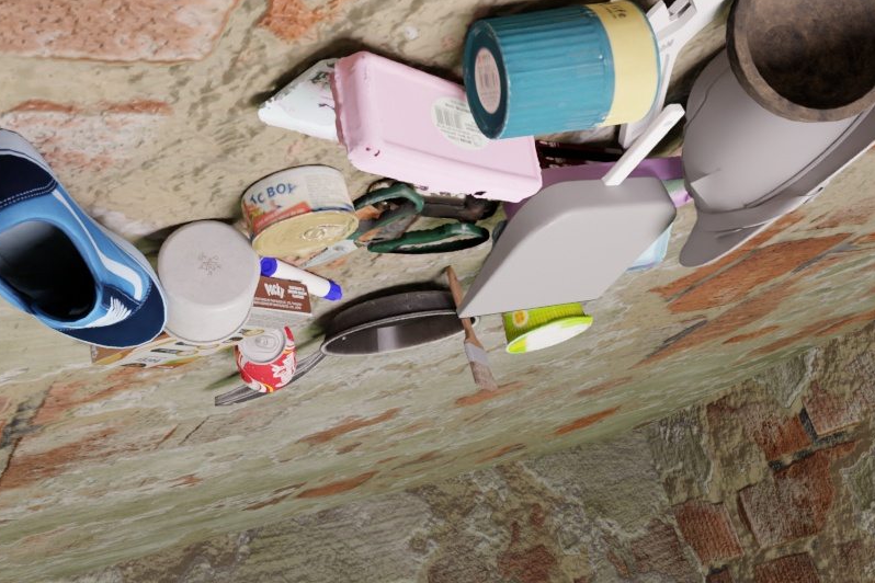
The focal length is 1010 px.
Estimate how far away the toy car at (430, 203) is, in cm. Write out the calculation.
Endpoints: (368, 191), (495, 213)
Actual span ≈ 11.0 cm
Apparent span = sqrt((495 - 368)^2 + (213 - 191)^2) = 129 px
Depth = focal length * actual span / apparent span = 1010 * 11.0 / 129 = 86.1 cm
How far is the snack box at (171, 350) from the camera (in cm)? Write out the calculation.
Endpoints: (92, 363), (306, 293)
Actual span ≈ 21.1 cm
Apparent span = sqrt((306 - 92)^2 + (363 - 293)^2) = 225 px
Depth = focal length * actual span / apparent span = 1010 * 21.1 / 225 = 94.7 cm
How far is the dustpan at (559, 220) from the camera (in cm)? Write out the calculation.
Endpoints: (459, 316), (683, 110)
Actual span ≈ 25.7 cm
Apparent span = sqrt((683 - 459)^2 + (316 - 110)^2) = 304 px
Depth = focal length * actual span / apparent span = 1010 * 25.7 / 304 = 85.4 cm
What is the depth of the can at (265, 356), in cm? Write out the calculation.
Endpoints: (267, 329), (266, 393)
Actual span ≈ 6.9 cm
Apparent span = sqrt((267 - 266)^2 + (393 - 329)^2) = 64 px
Depth = focal length * actual span / apparent span = 1010 * 6.9 / 64 = 108.9 cm
